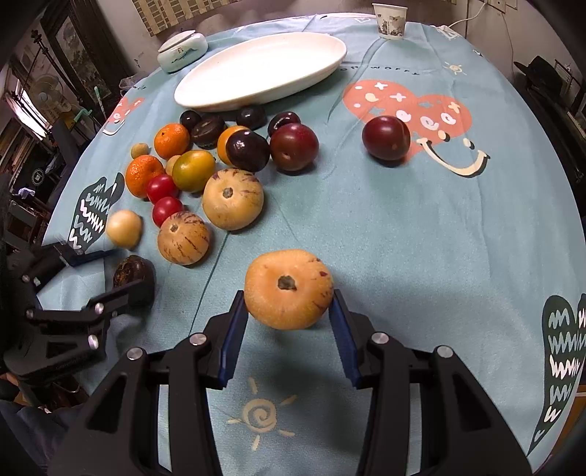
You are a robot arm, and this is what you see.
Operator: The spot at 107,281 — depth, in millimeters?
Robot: roughly 181 mm
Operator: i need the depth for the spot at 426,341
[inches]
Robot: roughly 4.4 in
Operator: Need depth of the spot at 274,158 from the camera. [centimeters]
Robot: roughly 17.2 cm
